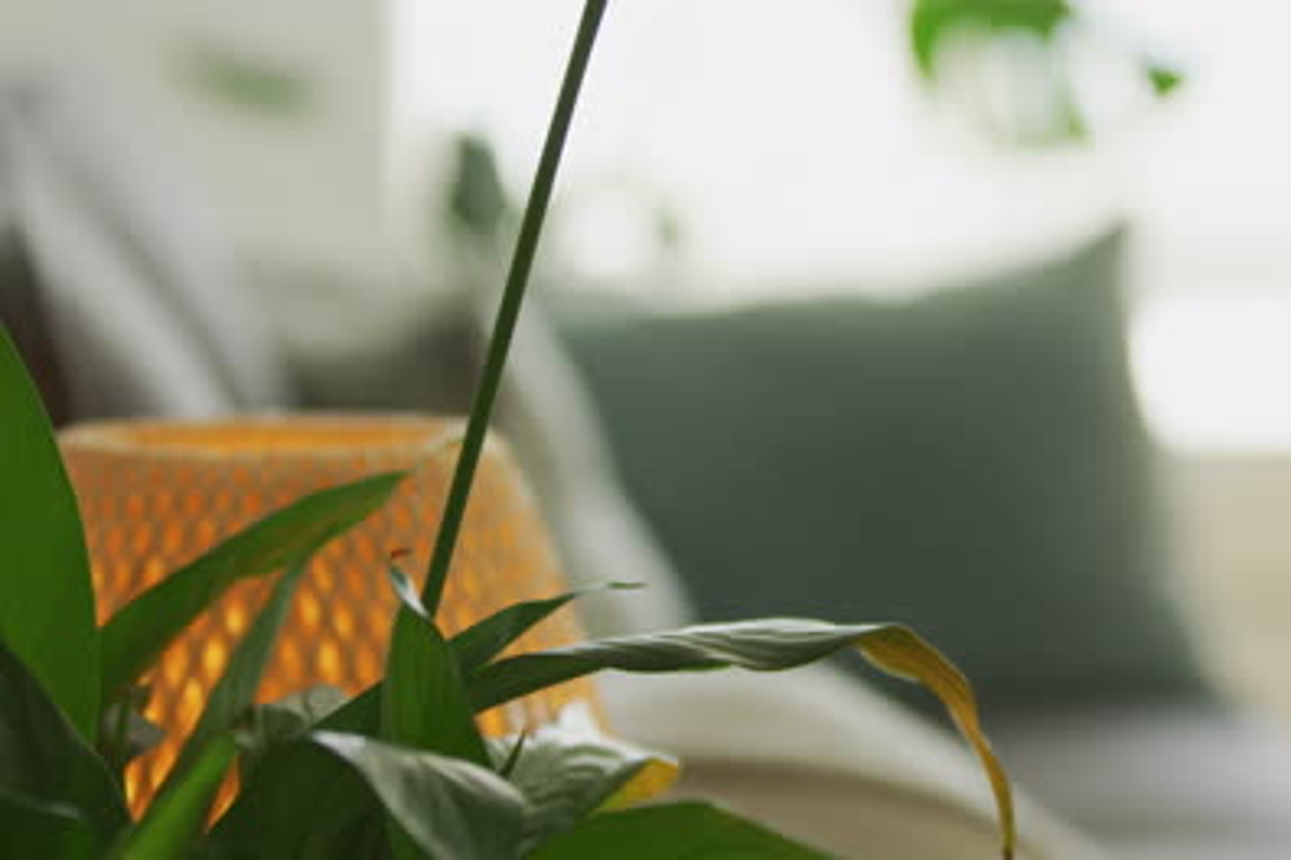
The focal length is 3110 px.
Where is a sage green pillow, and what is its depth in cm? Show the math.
Pixel: (914, 470)
Edge pixels: (581, 366), (1162, 548)
Size in the image = sqrt((1162 - 581)^2 + (548 - 366)^2) = 609 px
Actual size: about 43.0 cm
Distance = focal length * actual size / size in the image = 3110 * 43.0 / 609 = 219.6 cm
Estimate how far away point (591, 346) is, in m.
2.23
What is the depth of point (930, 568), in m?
2.17
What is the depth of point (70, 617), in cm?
75.4
